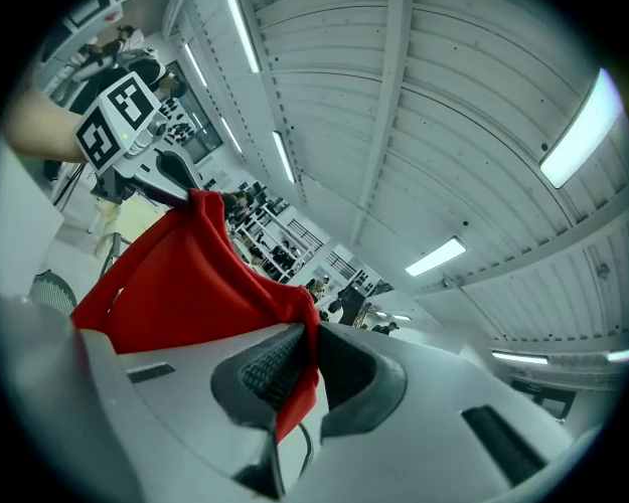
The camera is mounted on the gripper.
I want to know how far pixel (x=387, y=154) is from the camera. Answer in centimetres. 147.6 cm
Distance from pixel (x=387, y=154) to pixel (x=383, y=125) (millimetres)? 458 mm
